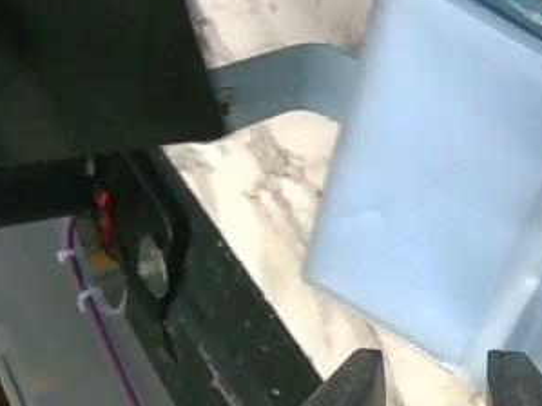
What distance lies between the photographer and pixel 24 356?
2.417 feet

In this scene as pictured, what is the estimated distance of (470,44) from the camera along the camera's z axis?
0.167 metres

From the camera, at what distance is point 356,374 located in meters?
0.125

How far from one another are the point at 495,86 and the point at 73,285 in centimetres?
42.7

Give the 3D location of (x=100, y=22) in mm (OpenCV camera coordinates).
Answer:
(-31, -35, 168)

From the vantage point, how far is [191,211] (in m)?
0.374

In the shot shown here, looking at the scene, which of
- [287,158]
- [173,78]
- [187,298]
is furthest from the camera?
[187,298]

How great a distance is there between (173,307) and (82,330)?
0.177 m

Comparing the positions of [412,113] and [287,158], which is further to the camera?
[287,158]

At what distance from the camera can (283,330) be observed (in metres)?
0.317

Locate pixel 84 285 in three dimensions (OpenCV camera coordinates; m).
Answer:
(-0.110, 0.052, 0.524)

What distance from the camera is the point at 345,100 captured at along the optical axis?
0.201 m

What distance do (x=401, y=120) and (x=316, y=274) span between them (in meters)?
0.057

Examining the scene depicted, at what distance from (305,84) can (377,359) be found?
0.086 m

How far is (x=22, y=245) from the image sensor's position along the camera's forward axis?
65.7 cm

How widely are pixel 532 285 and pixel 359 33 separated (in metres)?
0.095

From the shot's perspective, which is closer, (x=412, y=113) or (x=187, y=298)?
(x=412, y=113)

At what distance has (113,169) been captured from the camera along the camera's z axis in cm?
42.4

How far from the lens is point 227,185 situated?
1.098 ft

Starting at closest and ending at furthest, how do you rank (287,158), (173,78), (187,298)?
(173,78), (287,158), (187,298)

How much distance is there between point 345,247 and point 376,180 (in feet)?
0.076

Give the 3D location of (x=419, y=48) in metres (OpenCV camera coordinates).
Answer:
(0.033, -0.035, 0.175)
